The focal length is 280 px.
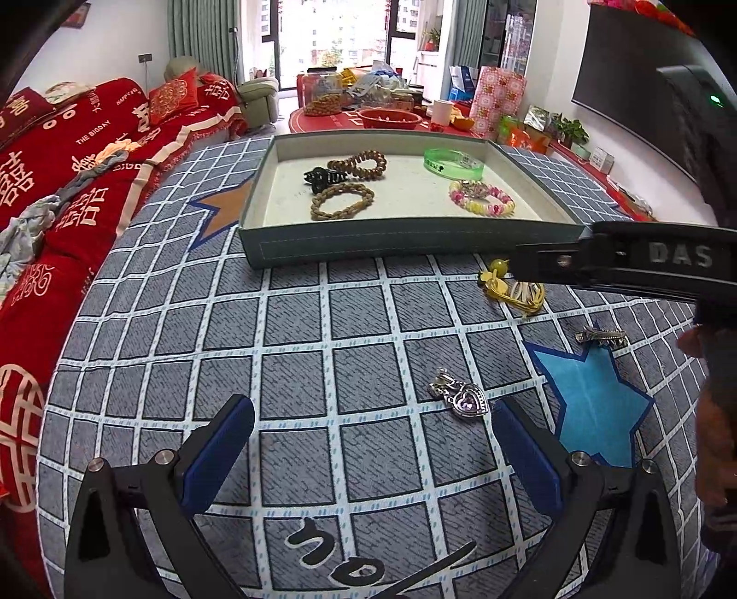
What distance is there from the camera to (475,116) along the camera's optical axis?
6.284 feet

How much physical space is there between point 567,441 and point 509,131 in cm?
260.4

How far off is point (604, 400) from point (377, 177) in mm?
283

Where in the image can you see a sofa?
[69, 161]

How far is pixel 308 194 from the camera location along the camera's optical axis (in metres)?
0.25

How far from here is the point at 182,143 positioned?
0.91 meters

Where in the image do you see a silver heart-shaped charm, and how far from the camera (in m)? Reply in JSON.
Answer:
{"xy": [461, 396], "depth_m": 0.133}

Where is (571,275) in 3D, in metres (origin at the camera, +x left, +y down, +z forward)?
(-0.084, -0.017, 0.098)

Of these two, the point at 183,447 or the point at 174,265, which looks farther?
the point at 174,265

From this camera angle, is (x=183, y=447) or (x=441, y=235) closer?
(x=183, y=447)

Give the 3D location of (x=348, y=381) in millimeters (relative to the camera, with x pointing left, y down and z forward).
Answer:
(12, 34, 141)

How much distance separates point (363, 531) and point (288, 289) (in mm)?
144

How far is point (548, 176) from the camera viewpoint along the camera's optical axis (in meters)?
0.36

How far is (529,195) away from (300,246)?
26.3 centimetres

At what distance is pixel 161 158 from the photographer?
76.9 cm

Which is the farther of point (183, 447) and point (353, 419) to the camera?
point (353, 419)

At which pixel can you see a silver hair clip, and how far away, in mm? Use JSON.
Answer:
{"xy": [601, 337], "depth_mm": 159}

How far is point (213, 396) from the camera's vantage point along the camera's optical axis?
130 mm

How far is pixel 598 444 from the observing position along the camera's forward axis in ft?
0.38

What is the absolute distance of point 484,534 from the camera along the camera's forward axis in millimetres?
94
